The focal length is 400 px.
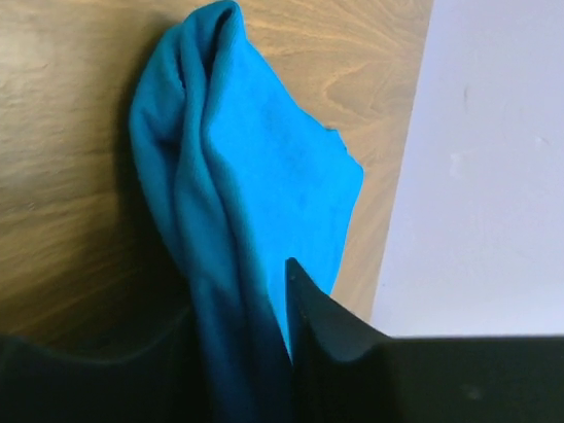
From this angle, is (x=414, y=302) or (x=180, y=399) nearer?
(x=180, y=399)

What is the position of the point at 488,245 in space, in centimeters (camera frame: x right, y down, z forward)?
(34.7, 5.8, 68.7)

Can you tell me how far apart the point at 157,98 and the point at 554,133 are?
68.5 centimetres

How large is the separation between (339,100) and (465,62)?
1.499 feet

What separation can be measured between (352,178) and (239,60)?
14.9 cm

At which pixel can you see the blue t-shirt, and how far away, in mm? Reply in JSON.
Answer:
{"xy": [265, 161], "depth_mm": 136}

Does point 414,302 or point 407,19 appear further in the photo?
point 414,302

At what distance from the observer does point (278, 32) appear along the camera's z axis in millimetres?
175

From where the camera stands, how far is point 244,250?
10.3 centimetres

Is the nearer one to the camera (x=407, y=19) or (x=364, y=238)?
(x=407, y=19)

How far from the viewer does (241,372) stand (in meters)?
0.102

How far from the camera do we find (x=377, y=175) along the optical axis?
0.485 metres

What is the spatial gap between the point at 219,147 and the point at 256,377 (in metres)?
0.059

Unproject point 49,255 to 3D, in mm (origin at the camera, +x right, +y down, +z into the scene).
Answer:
(-55, 11, 93)

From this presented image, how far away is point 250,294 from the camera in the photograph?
102mm

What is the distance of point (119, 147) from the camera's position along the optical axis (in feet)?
0.349

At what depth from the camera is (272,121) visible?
140mm

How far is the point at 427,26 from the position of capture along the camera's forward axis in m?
0.606
